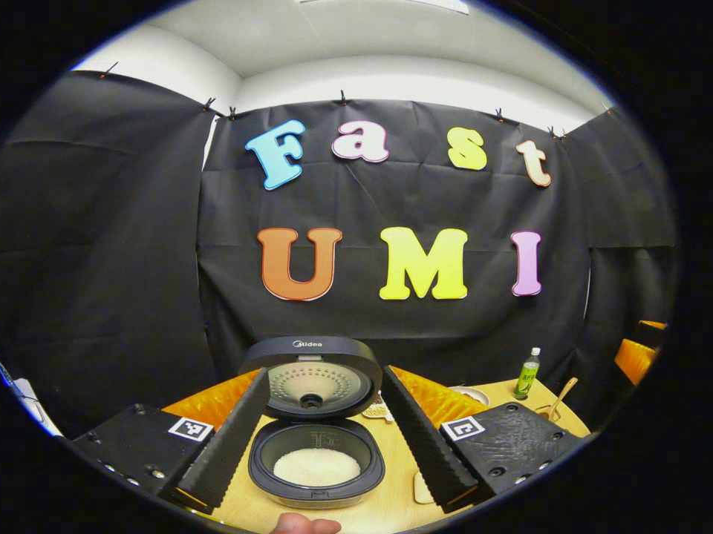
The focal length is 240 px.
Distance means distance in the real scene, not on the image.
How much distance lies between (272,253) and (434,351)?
0.742m

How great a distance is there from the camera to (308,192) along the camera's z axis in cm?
86.1

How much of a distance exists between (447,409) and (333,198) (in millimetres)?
864

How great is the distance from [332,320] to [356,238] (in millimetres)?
351

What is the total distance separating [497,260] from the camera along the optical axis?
2.652 ft

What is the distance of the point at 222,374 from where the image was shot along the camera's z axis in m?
0.836

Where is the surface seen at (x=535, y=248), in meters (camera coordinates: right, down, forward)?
(0.739, -0.085, 0.764)

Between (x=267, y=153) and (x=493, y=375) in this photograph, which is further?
(x=267, y=153)

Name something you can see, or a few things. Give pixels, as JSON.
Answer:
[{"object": "wooden spoon", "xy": [566, 389]}]

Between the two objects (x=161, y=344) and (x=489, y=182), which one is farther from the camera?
(x=489, y=182)

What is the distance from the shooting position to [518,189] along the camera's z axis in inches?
31.28

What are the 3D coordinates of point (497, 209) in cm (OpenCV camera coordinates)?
(58.1, -26.3, 81.7)

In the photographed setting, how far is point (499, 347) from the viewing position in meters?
0.762

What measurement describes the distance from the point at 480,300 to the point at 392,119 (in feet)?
2.971

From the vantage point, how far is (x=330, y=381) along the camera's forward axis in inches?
13.29

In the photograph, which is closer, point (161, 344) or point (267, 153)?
point (161, 344)

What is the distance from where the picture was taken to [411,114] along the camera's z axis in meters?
0.814

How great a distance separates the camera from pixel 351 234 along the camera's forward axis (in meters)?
0.857
